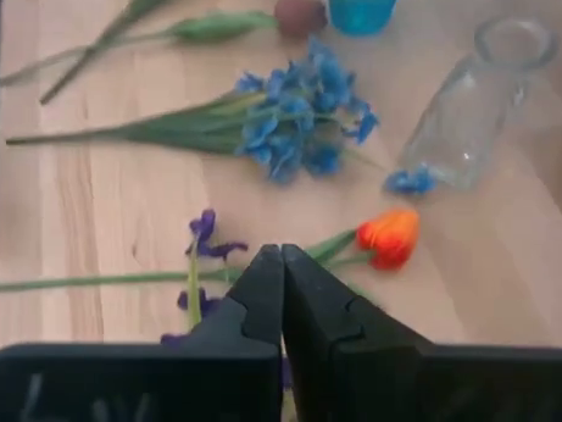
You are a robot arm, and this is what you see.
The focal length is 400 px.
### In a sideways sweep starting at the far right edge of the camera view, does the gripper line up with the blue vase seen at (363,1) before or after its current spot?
Before

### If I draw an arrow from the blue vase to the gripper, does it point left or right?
Left

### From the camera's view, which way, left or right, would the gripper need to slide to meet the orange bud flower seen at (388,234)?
Right

